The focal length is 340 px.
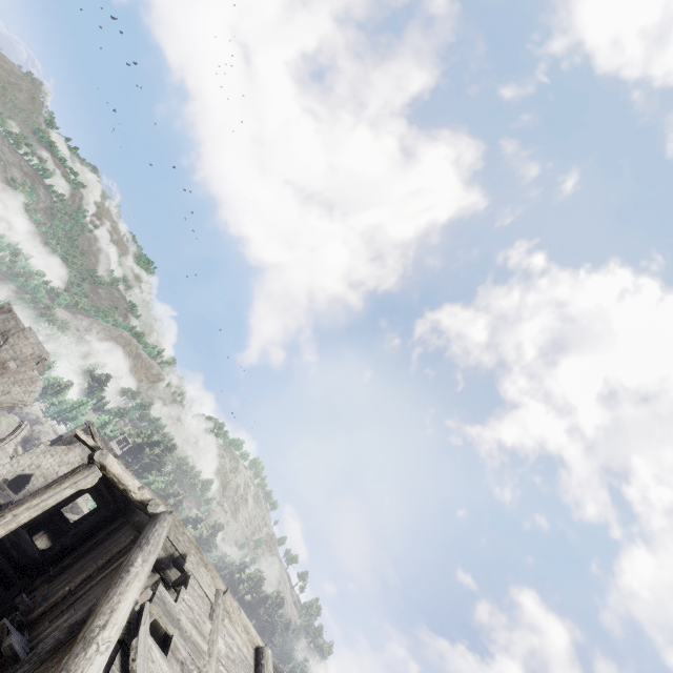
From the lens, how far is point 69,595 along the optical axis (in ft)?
24.0

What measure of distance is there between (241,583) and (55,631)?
85.6 meters

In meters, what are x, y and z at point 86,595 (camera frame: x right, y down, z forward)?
(-5.10, 5.29, 6.87)

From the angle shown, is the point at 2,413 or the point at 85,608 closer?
the point at 85,608

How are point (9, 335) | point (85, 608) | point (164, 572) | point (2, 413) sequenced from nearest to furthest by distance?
point (85, 608) → point (164, 572) → point (9, 335) → point (2, 413)

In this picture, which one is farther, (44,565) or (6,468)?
(6,468)

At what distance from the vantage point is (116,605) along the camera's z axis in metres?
5.71

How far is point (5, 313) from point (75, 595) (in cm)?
3567

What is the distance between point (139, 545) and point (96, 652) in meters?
2.83

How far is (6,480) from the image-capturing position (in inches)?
932

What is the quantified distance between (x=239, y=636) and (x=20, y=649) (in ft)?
16.3

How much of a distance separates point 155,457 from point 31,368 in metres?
49.5

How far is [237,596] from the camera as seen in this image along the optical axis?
70625 millimetres

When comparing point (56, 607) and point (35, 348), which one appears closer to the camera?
point (56, 607)

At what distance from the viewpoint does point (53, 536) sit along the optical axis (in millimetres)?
12375

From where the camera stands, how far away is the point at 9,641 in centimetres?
542

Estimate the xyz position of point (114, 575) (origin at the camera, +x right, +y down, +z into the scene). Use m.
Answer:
(-4.70, 5.05, 7.11)

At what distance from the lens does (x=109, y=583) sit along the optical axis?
686cm

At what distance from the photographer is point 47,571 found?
9.78 meters

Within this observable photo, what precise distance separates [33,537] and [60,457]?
24.4m

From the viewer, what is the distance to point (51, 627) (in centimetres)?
635

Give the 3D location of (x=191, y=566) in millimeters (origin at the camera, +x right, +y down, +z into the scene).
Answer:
(-3693, 5868, 8594)

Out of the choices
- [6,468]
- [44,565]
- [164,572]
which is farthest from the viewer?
[6,468]
